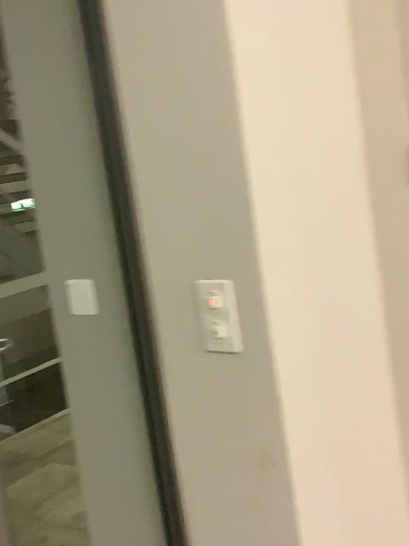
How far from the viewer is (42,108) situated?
5.45ft

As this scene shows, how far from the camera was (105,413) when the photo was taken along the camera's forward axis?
175cm

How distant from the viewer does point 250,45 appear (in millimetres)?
1307

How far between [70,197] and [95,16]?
0.39 meters

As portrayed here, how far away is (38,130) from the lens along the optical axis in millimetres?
1681

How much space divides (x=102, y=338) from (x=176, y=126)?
21.3 inches

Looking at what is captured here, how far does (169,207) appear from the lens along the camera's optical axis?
1.49 meters

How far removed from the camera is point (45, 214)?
5.58 feet

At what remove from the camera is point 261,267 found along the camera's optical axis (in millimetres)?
1363

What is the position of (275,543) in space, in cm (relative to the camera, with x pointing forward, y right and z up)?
(150, 14, -53)

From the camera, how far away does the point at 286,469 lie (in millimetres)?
1429

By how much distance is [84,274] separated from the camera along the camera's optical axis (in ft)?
5.54

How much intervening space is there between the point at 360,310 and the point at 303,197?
319 mm

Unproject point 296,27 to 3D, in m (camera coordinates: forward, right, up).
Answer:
(1.40, 0.17, 0.46)

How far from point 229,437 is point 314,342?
0.88 ft

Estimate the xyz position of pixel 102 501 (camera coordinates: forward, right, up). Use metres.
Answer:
(1.81, -0.25, -0.55)
